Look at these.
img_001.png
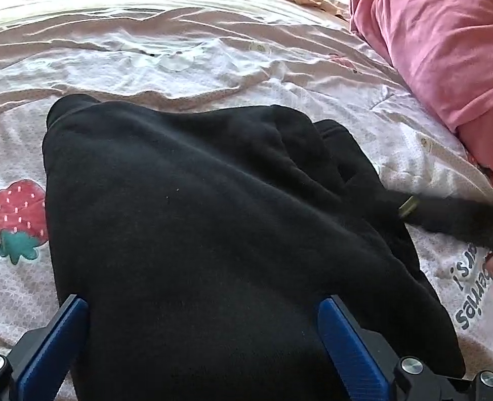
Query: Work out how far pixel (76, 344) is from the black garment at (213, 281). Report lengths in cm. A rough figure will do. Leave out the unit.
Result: 6
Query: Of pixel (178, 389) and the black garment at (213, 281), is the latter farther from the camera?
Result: Yes
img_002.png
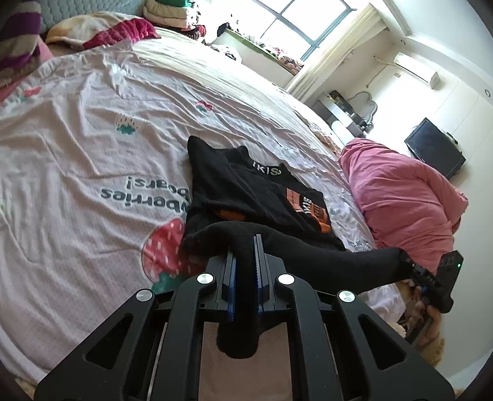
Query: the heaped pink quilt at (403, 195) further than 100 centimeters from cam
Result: No
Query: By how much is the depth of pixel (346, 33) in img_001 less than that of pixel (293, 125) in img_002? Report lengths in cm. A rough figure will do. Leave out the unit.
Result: 38
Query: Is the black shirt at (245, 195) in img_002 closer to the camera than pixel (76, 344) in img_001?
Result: No
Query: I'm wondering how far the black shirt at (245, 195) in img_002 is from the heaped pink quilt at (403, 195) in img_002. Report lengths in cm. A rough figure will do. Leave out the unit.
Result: 70
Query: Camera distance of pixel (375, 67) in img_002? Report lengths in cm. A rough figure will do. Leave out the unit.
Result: 227
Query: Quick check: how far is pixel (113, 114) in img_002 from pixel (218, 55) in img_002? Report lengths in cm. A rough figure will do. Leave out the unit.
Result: 130
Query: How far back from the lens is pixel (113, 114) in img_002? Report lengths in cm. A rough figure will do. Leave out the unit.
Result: 29
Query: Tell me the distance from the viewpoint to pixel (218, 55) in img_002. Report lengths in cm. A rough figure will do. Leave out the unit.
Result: 118
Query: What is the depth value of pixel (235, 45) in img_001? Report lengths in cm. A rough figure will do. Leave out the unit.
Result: 40
